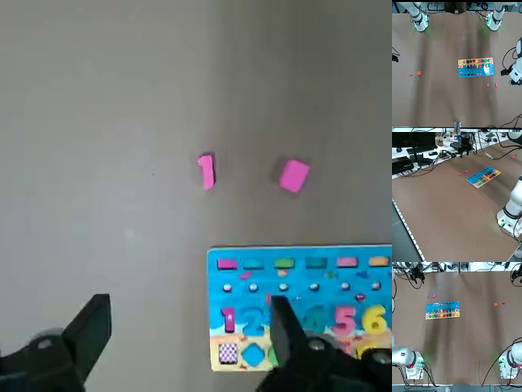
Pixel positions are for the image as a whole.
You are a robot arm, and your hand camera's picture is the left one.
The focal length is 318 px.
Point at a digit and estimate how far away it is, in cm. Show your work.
Location: (207, 171)
Edges: (205, 154), (207, 188)
Size in the image = sqrt((207 - 205)**2 + (188 - 154)**2) = 34 px
Actual size ~ 3.9 cm
Depth = focal length * actual size / size in the image = 318 * 3.9 / 34 = 36.5 cm
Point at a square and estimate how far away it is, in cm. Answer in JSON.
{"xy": [293, 175], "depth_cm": 35.7}
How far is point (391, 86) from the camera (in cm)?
34.4
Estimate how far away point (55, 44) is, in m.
0.345
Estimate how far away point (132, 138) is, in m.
0.366
